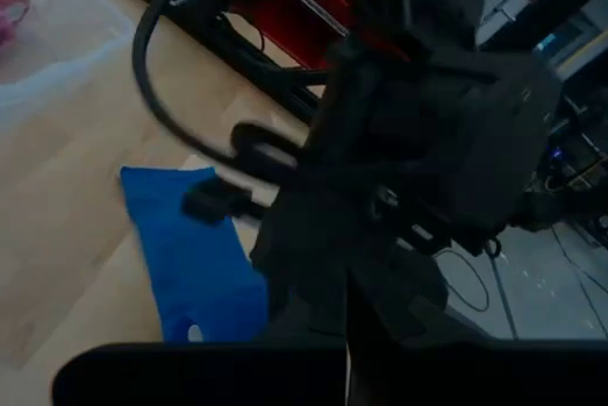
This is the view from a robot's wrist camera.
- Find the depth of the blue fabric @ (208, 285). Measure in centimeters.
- That's 33.1 cm.
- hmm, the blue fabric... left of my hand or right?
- My answer: left.
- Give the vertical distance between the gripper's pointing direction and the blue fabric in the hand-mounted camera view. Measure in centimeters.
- Go 12.8 cm down.
